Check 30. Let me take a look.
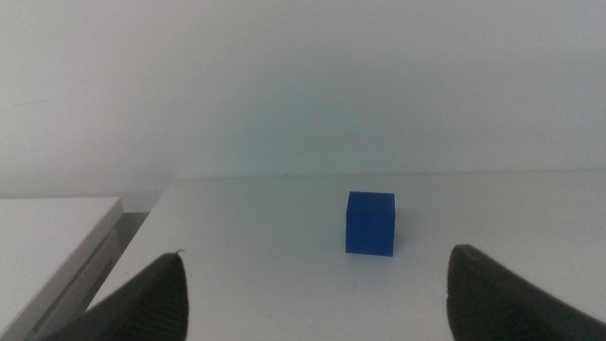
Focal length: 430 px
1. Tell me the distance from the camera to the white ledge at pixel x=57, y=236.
The depth is 51.8 centimetres.
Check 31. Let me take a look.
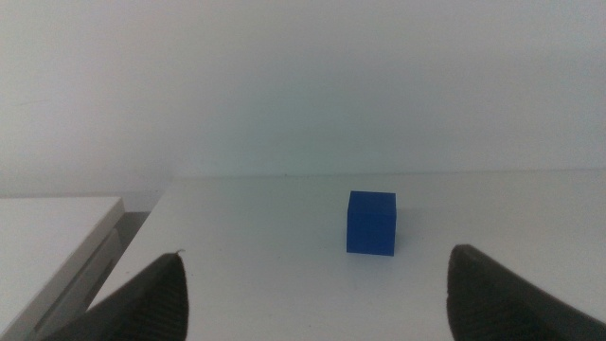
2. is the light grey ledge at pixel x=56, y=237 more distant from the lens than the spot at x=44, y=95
no
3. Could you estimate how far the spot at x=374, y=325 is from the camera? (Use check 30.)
Somewhere near 36.9 centimetres.
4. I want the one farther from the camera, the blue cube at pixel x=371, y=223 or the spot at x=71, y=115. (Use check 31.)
I think the spot at x=71, y=115.
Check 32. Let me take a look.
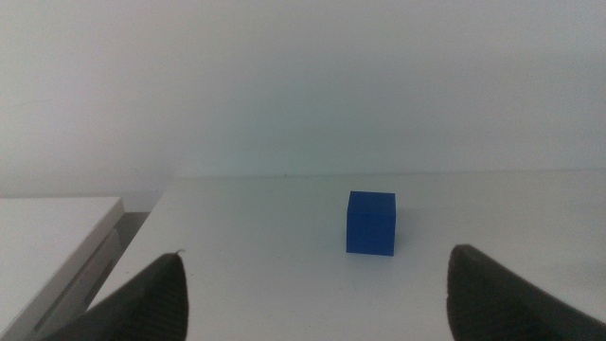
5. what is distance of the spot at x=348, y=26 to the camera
55.6 centimetres from the camera.
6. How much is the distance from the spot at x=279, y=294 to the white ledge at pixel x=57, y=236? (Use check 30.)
~29.8 centimetres
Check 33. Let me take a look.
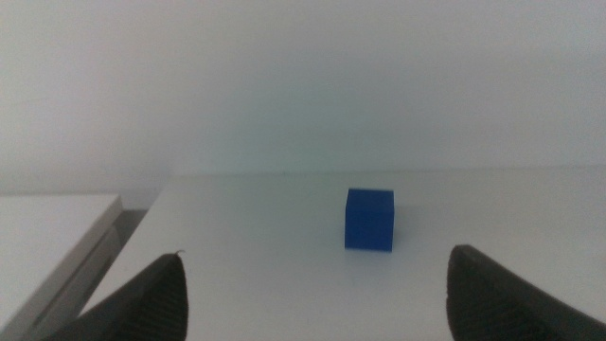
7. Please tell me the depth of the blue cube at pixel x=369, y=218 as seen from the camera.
Looks like 44.8 centimetres.
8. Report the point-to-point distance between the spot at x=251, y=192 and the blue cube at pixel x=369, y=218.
About 20.8 centimetres, straight-line.
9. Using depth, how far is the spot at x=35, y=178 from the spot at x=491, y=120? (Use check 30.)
Estimated: 67.9 centimetres.
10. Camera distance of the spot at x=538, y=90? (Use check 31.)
That's 58.4 centimetres.
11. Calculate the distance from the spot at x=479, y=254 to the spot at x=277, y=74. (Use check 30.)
50.6 centimetres or so.
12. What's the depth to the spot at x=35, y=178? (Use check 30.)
I'd estimate 65.5 centimetres.
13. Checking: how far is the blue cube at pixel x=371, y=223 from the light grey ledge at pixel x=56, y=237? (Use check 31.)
My estimate is 37.5 centimetres.
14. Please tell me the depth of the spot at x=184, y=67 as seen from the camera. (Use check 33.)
It's roughly 58.3 centimetres from the lens.
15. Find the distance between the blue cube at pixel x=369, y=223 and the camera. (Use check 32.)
That's 44.9 centimetres.
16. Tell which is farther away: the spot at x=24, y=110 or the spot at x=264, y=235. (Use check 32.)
Probably the spot at x=24, y=110.
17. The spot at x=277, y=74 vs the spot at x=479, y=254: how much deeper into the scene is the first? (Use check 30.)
Just about 47.4 centimetres.
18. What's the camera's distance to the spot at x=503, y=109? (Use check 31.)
The camera is 59.6 centimetres from the spot at x=503, y=109.
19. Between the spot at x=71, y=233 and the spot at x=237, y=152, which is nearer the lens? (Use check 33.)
Should be the spot at x=71, y=233.
